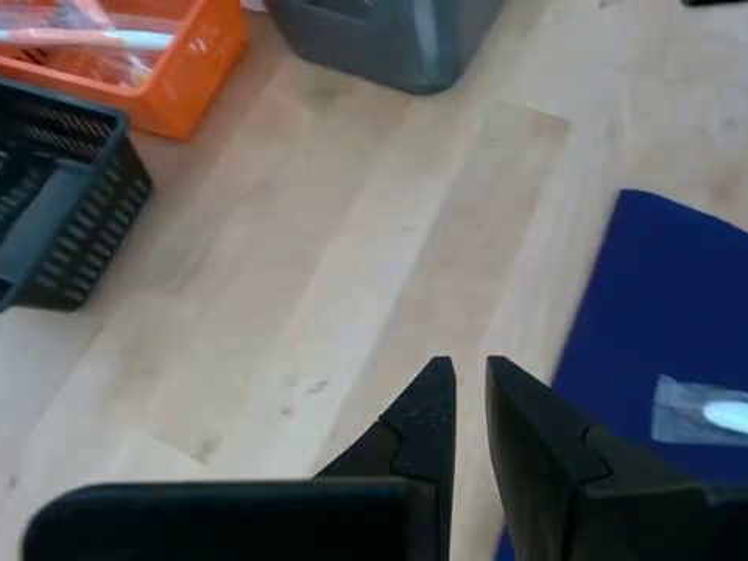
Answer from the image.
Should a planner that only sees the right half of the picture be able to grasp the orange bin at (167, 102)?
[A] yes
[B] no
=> [B]
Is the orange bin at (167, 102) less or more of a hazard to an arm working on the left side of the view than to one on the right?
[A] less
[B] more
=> [B]
